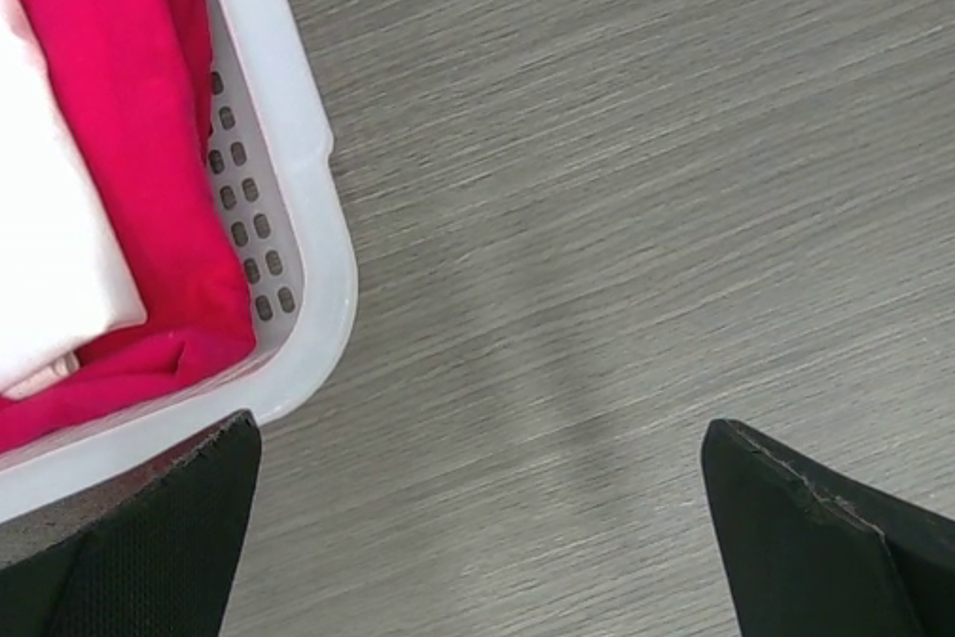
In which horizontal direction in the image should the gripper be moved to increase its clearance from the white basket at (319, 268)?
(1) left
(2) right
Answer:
(2) right
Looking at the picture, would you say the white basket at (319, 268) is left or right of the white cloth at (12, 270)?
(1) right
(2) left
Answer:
(1) right
